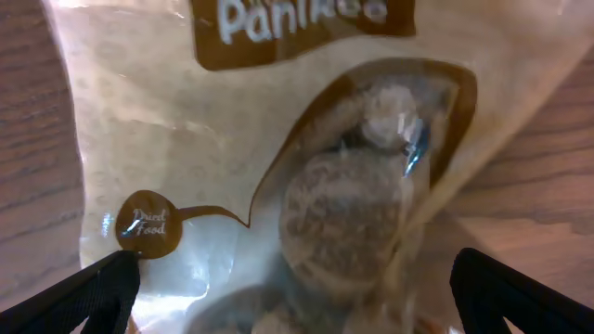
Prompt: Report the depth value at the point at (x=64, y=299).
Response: I'd say 6.6 centimeters.

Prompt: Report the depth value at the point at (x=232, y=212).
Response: I'd say 10.1 centimeters.

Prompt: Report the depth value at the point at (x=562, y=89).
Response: I'd say 11.7 centimeters.

